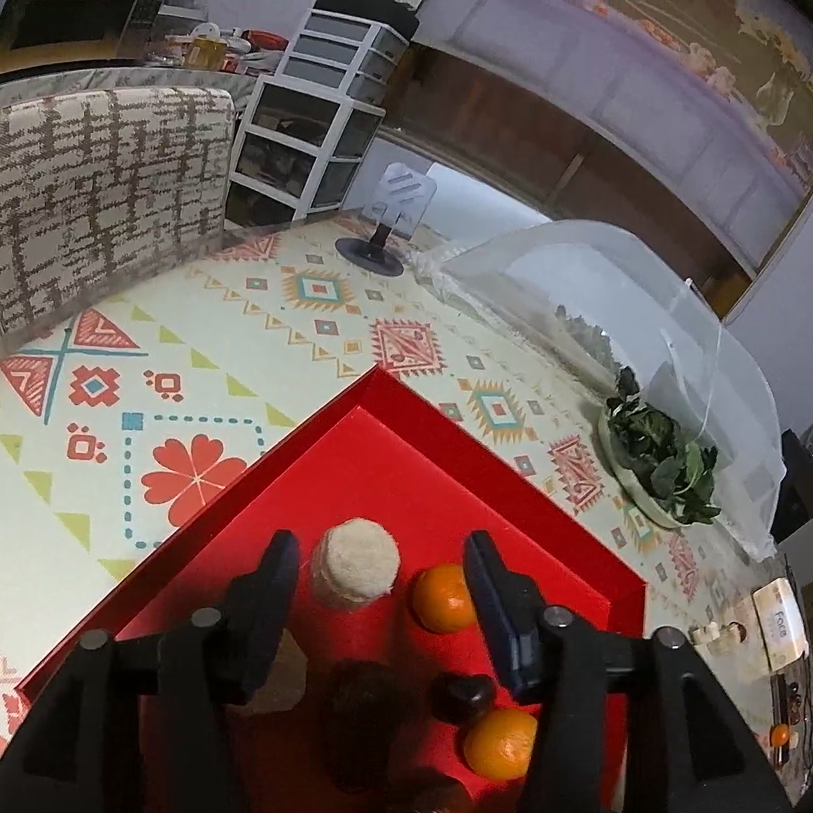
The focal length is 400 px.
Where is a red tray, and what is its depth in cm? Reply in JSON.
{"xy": [546, 510], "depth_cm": 22.1}
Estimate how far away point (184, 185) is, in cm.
41.2
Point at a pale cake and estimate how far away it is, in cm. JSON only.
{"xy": [357, 568], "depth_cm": 14.5}
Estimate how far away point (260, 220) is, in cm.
125.0
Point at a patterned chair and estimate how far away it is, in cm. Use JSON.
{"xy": [100, 200], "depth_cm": 30.3}
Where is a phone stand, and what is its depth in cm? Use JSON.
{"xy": [378, 249], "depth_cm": 42.0}
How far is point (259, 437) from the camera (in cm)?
20.3
